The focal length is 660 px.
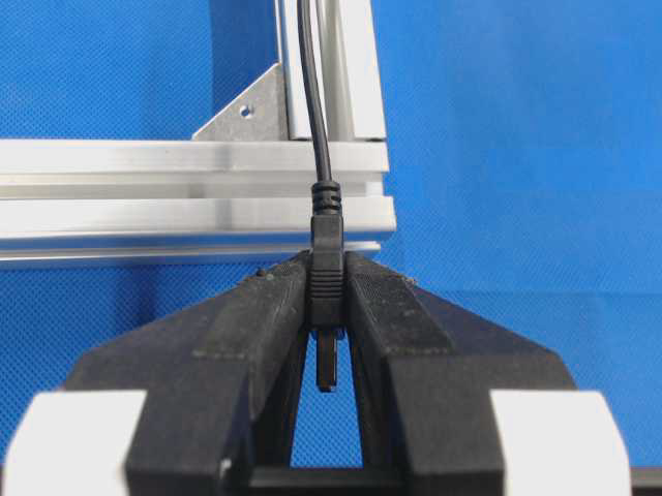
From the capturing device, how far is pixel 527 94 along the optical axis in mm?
256

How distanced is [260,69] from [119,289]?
94mm

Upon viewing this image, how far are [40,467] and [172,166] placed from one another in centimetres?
13.5

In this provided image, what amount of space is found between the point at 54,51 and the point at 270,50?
2.93 inches

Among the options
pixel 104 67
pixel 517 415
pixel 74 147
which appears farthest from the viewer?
pixel 104 67

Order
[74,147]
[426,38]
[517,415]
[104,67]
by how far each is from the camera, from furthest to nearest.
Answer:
[426,38] > [104,67] > [74,147] > [517,415]

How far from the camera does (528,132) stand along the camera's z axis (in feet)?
0.819

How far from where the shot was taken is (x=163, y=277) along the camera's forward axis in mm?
203

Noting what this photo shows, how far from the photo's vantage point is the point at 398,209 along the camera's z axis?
228mm

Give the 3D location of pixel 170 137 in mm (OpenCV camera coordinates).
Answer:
(-50, -36, 221)

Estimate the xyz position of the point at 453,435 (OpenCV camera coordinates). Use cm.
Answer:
(1.3, 1.9, 6.4)

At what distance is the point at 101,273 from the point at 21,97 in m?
0.067

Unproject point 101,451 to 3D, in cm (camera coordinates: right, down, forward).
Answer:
(-2.1, 2.0, 6.2)

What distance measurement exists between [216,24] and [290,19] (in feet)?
0.127

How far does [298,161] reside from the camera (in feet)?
0.644

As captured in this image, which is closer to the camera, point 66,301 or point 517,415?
point 517,415

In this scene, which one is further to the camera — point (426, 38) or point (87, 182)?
point (426, 38)

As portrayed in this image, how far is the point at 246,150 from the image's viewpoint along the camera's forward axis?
194 millimetres

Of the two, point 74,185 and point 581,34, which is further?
point 581,34

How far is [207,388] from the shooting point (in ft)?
0.229

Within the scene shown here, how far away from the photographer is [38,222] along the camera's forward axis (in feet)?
0.566

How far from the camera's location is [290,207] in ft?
0.624

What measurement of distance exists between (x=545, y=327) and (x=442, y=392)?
6.57 inches
